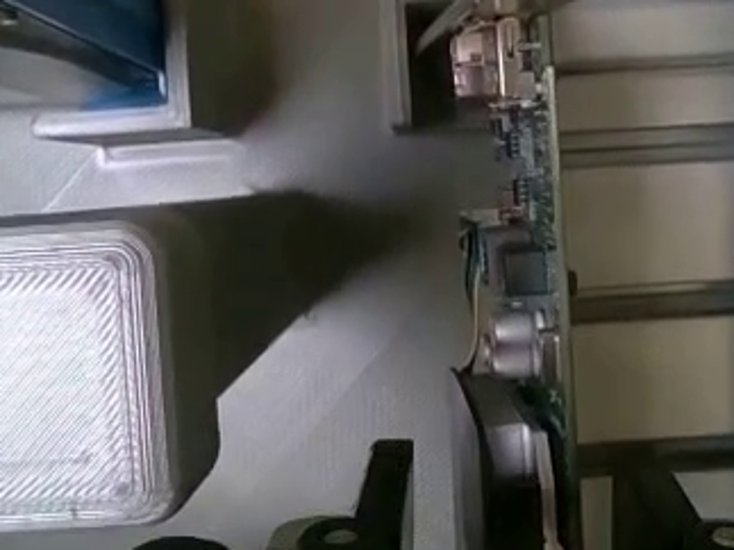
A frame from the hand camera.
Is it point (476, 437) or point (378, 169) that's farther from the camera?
point (378, 169)
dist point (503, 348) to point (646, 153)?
around 0.090 m
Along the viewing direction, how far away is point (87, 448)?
around 0.082 m
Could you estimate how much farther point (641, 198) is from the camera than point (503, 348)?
around 0.066 m
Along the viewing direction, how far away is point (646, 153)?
around 0.217 m
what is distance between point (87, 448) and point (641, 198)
around 0.169 m
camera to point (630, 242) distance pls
around 0.220 m
